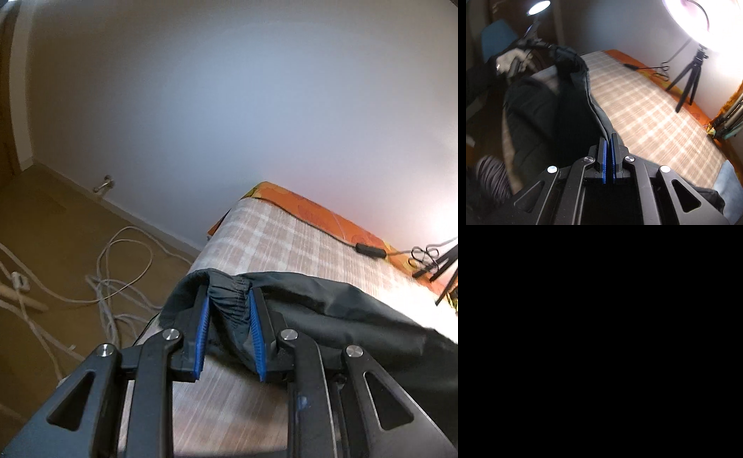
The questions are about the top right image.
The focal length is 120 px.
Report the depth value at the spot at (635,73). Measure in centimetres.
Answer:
44.4 cm
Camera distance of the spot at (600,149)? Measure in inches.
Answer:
3.6 in
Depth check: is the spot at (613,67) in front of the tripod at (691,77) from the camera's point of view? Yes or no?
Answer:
No
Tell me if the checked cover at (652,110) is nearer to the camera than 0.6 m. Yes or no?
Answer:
Yes
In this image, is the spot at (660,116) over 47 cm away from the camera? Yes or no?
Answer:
No
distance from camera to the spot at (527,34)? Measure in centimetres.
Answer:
27.4 cm
